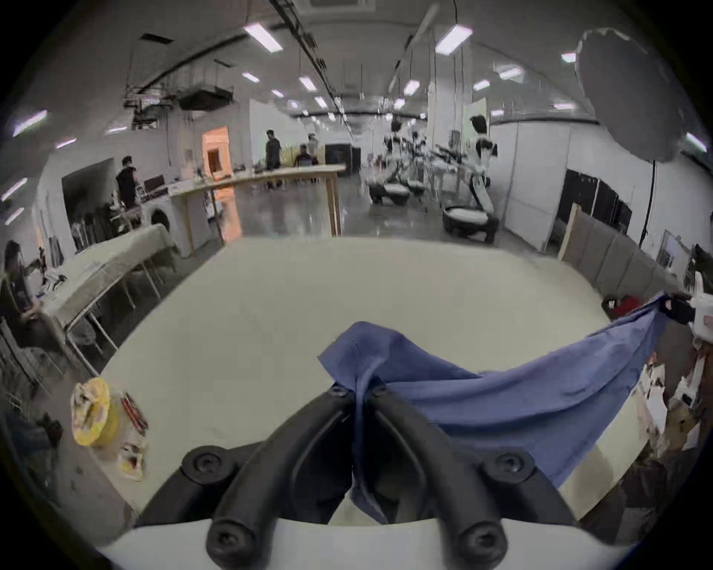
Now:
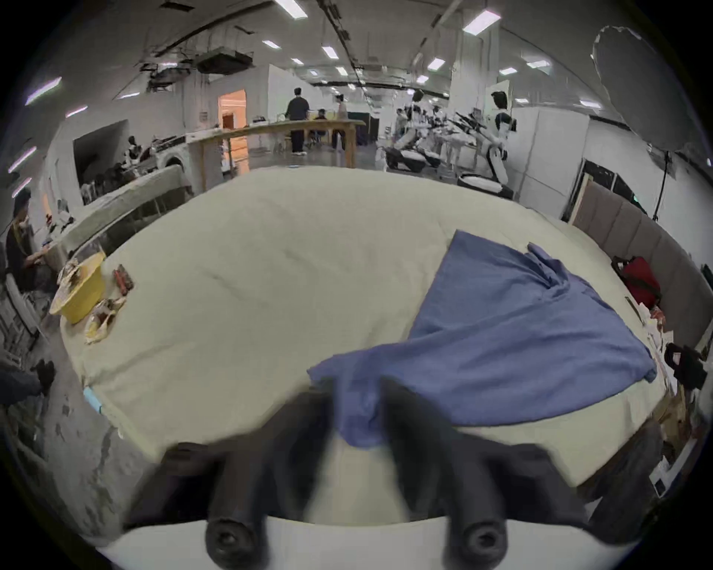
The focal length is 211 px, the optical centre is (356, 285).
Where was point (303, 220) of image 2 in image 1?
[283, 350]
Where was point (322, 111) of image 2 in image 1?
[304, 147]
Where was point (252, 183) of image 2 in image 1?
[232, 268]
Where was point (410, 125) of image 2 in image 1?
[391, 157]
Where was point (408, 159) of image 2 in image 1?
[392, 193]
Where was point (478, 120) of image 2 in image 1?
[458, 148]
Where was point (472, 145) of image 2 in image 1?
[454, 171]
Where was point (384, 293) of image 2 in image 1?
hidden
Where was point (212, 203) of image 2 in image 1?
[195, 303]
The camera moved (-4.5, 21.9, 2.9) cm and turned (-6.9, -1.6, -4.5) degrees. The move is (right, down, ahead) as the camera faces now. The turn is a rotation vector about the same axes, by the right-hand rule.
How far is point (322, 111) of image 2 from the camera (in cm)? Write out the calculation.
Match in image 1: (304, 147)
Lens distortion: too large to triangulate
Depth by eye ≈ 457.5 cm
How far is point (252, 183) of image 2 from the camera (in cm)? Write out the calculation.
Match in image 1: (232, 268)
Lens distortion: too large to triangulate
Depth by eye ≈ 72.9 cm
